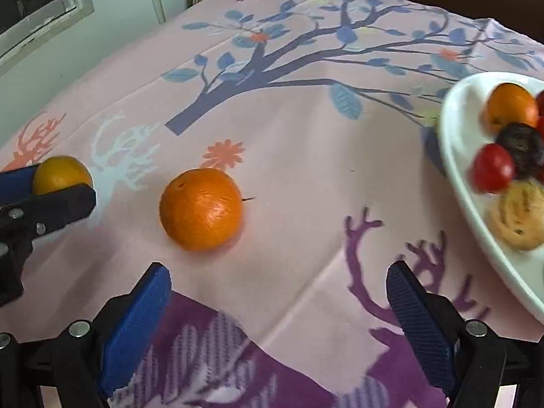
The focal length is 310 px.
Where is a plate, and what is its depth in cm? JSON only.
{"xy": [459, 122], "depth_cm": 18.8}
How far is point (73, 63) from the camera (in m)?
0.931
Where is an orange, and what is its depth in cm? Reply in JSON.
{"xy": [201, 208], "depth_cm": 14.7}
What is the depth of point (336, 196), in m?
0.184
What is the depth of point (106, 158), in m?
0.225
